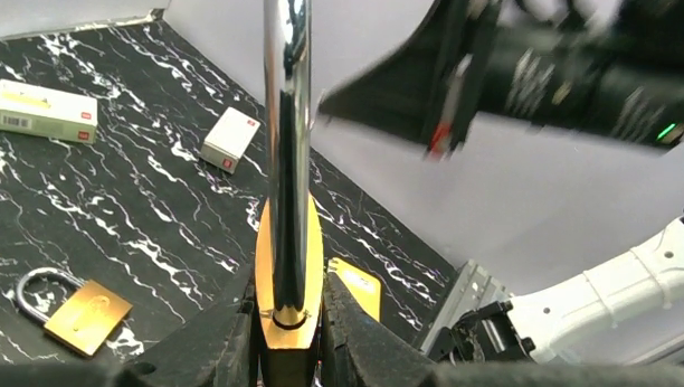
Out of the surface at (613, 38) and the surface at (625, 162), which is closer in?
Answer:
the surface at (613, 38)
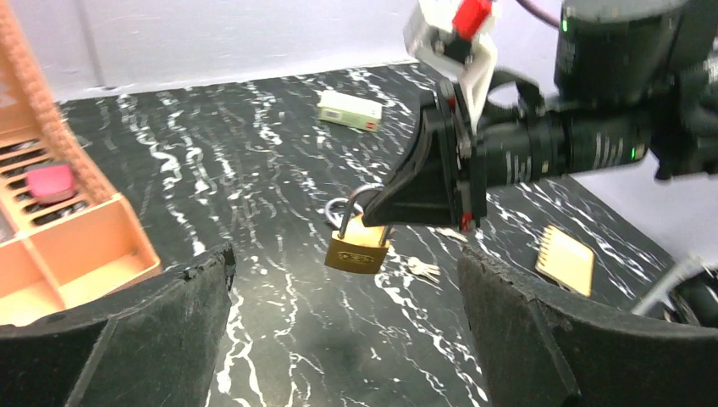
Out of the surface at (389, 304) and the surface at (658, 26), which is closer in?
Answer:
the surface at (658, 26)
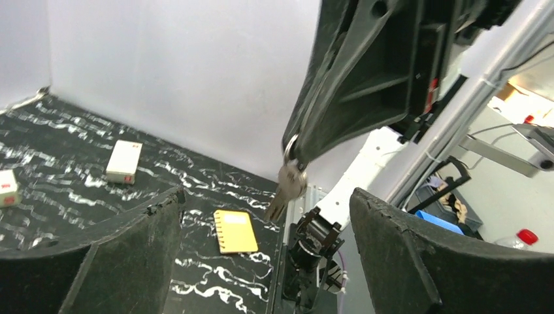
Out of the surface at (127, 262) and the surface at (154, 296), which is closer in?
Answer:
the surface at (127, 262)
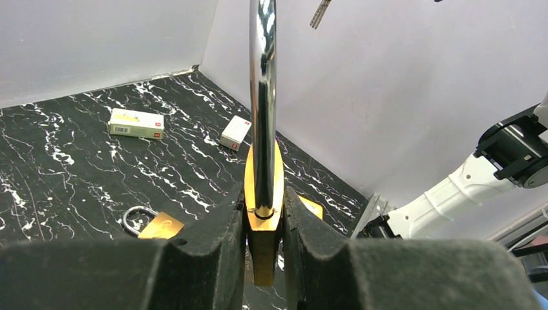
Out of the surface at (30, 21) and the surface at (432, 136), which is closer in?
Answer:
the surface at (30, 21)
